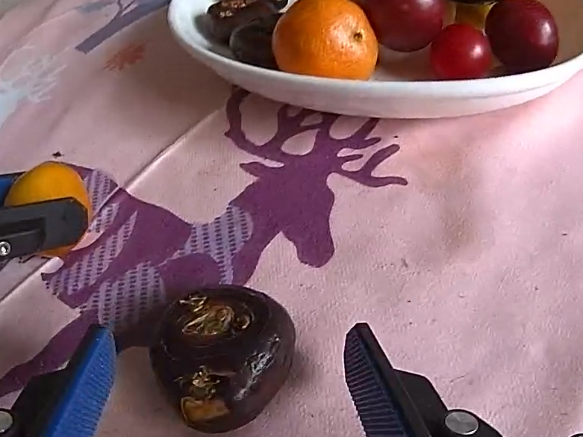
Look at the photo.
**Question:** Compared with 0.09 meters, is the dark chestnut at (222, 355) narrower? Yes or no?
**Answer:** yes

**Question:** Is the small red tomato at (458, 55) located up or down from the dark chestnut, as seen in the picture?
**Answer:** up

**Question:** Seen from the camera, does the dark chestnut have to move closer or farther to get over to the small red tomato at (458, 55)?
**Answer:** farther

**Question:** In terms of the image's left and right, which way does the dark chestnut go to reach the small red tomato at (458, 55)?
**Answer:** right

